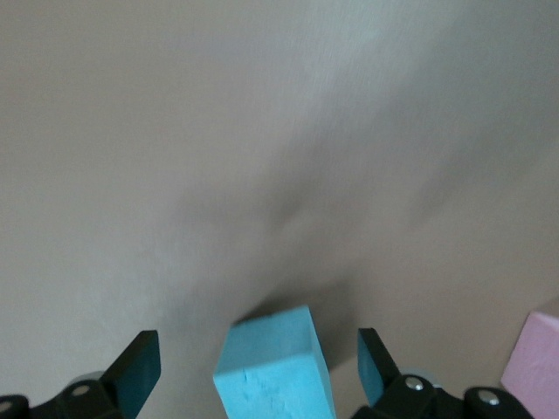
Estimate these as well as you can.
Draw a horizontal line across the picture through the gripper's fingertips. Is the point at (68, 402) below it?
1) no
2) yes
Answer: 2) yes
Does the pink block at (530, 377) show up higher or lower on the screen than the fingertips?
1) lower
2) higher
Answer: 1) lower
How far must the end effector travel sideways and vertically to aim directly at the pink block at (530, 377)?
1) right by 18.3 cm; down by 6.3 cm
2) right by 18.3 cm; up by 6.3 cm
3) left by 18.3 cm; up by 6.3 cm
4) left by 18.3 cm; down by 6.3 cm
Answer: 1) right by 18.3 cm; down by 6.3 cm
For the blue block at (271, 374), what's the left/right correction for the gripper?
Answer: right by 0.5 cm
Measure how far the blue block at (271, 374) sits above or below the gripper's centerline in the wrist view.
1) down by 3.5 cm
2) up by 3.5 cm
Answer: 1) down by 3.5 cm
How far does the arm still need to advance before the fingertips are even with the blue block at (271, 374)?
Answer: 2.1 cm
